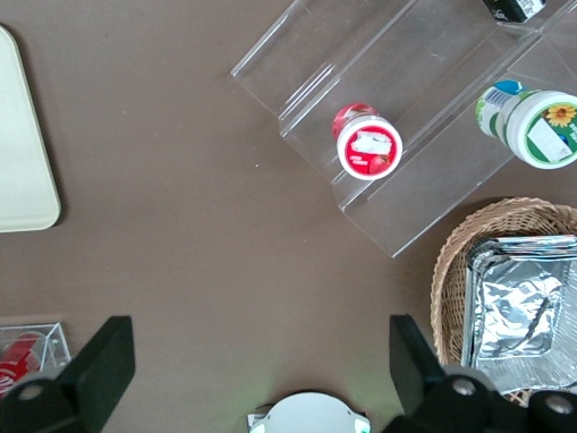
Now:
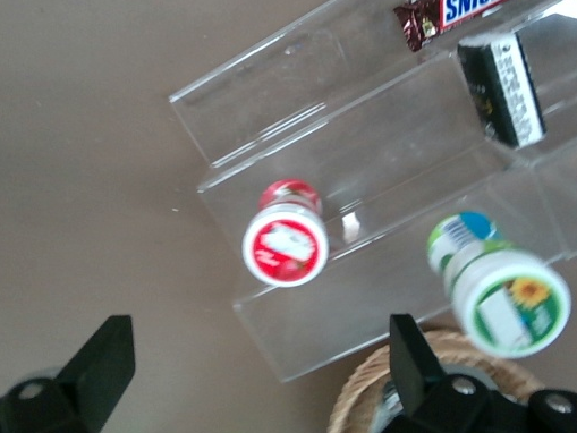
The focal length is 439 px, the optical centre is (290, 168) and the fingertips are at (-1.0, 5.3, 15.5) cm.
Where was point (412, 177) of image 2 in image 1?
[445, 74]
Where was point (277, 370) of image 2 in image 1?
[385, 249]
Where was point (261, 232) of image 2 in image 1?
[350, 142]
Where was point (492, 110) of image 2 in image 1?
out of view
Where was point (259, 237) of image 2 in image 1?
[349, 145]
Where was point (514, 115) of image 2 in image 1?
out of view
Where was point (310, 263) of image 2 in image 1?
[391, 155]
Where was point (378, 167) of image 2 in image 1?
[416, 74]
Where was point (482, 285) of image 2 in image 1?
[527, 119]
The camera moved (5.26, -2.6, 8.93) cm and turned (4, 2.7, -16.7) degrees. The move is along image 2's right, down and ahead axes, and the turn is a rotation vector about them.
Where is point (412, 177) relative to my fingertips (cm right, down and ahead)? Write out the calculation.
Same point in image 1: (445, 74)
Lens distortion: small
Corrected for the turn = (445, 74) rotated by (-4, -2.7, 16.7) degrees = (437, 151)
Shift in y = 151 - 177 = -26 px
Pixels from centre = 151 - 168 = -17 px
Depth = (focal length * move down - pixels from centre * move ahead) / shift = (439 * (-2.6) - (-17) * 8.93) / (-26) = (-1141.4 - (-151.81)) / (-26) = -989.59 / (-26) = 38.1 cm
Right of the camera = (x - centre x) * depth / focal length = (412 - 290) * 38.1 / 439 = 10.6 cm
Down from the camera = (y - centre y) * depth / focal length = (177 - 168) * 38.1 / 439 = 0.8 cm
Offset = (right, down, depth) - fingertips = (10.6, 0.8, 38.1) - (-1.0, 5.3, 15.5) = (11.6, -4.5, 22.6) cm
If I closed now, would that point be between the fingertips? no
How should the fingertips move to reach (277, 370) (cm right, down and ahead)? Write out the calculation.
Same point in image 1: (385, 249)
Lens distortion: small
Corrected for the turn = (385, 249) rotated by (-4, -2.7, 16.7) degrees = (333, 301)
Shift in y = 301 - 370 = -69 px
Pixels from centre = 301 - 168 = 133 px
Depth = (focal length * move down - pixels from centre * move ahead) / shift = (439 * (-2.6) - 133 * 8.93) / (-69) = (-1141.4 - 1187.69) / (-69) = -2329.09 / (-69) = 33.8 cm
Right of the camera ≈ -1.1 cm
Down from the camera ≈ 15.7 cm
Offset = (right, down, depth) - fingertips = (-1.1, 15.7, 33.8) - (-1.0, 5.3, 15.5) = (-0.1, 10.4, 18.3) cm
If I closed now, would that point be between the fingertips? no
